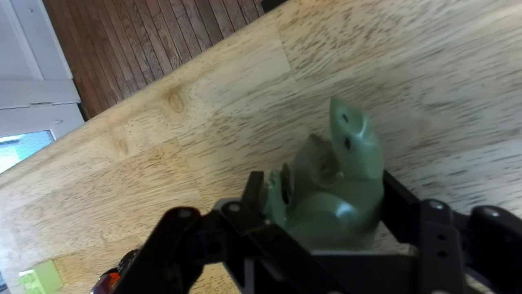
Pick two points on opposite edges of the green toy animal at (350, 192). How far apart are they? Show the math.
Physical size ≈ 5.0 cm
Edges: (298, 151), (379, 215)
Size in pixels = √((379 - 298)² + (215 - 151)²) = 103 px
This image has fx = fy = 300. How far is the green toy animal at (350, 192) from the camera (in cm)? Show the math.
Depth = focal length × physical size / size in pixels = 300 × 5.0 / 103 = 14.6 cm
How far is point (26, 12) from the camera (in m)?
1.577
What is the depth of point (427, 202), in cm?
12.5
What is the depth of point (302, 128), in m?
0.180
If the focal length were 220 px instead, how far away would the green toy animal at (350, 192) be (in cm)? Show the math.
Depth = focal length × physical size / size in pixels = 220 × 5.0 / 103 = 10.7 cm
